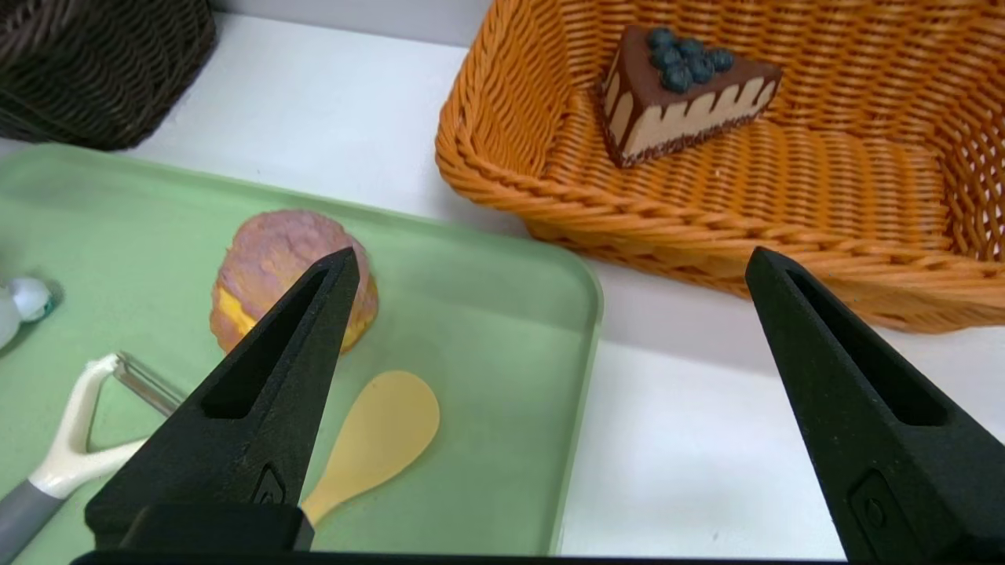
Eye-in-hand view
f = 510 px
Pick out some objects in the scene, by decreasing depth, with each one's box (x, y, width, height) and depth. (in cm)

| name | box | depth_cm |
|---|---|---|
| orange wicker basket | [436, 0, 569, 333] | 29.4 |
| black wicker basket | [0, 0, 215, 150] | 28.9 |
| green tray | [0, 145, 603, 420] | 26.6 |
| chocolate cake slice | [600, 26, 182, 142] | 26.3 |
| white and teal object | [0, 278, 55, 70] | 25.9 |
| wooden spoon | [302, 371, 138, 155] | 23.6 |
| white vegetable peeler | [0, 353, 181, 212] | 22.2 |
| round bread bun | [210, 210, 168, 142] | 21.7 |

